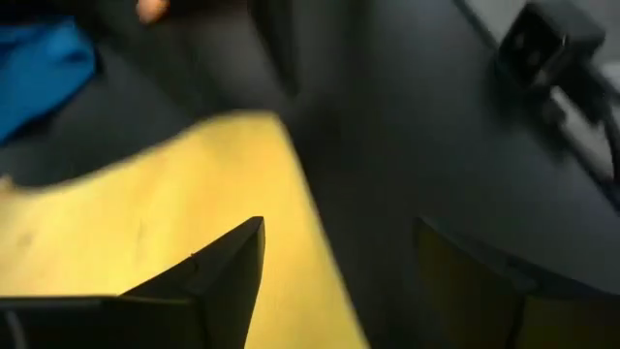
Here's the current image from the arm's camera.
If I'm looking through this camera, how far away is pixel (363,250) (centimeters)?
about 17.5cm
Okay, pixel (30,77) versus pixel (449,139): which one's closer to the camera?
pixel (449,139)
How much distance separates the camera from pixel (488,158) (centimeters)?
about 20.1cm
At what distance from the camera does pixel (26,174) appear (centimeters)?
about 21.6cm
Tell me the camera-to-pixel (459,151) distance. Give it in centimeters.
about 20.5cm
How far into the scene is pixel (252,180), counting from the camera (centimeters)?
about 19.9cm
